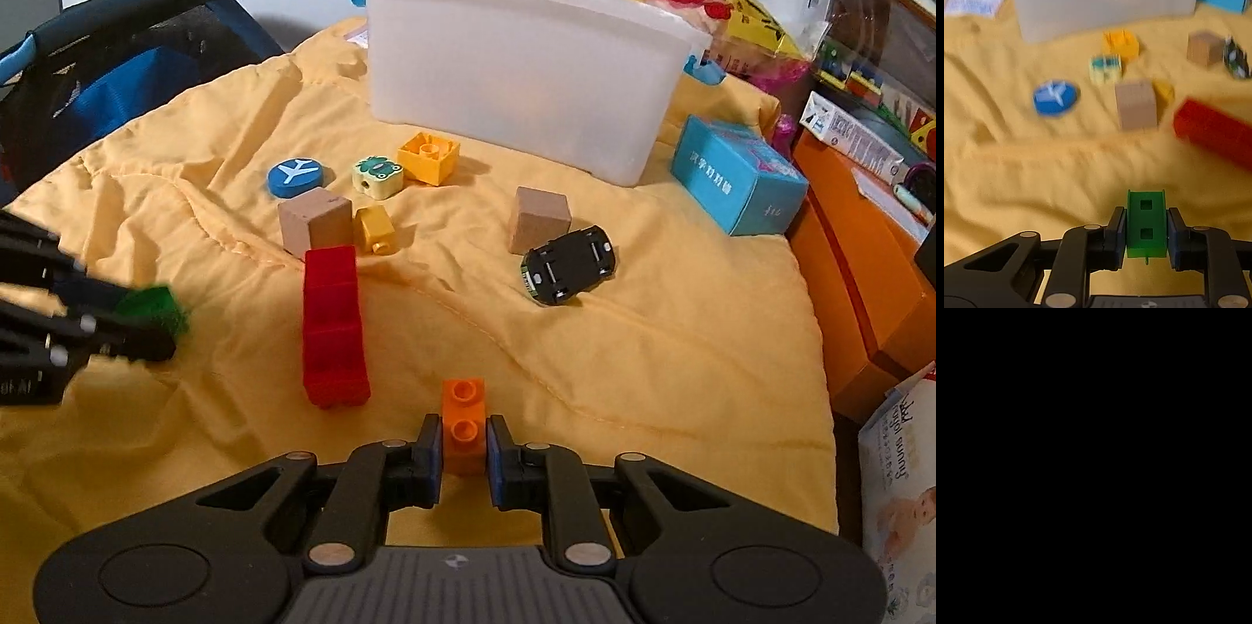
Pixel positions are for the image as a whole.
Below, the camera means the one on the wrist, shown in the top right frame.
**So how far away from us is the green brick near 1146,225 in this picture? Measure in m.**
Its depth is about 0.134 m.

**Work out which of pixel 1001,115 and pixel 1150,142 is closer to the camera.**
Pixel 1150,142 is nearer.

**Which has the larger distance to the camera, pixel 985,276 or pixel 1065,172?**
Pixel 1065,172 is deeper.

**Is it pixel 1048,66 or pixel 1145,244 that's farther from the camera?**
Pixel 1048,66, by depth.

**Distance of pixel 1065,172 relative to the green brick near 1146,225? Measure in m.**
Somewhere around 0.086 m.

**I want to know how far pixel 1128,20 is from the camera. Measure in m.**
Pixel 1128,20 sits about 0.350 m away.

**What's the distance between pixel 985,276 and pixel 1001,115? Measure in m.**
It comes to 0.201 m.

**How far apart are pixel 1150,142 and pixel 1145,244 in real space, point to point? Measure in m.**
~0.101 m

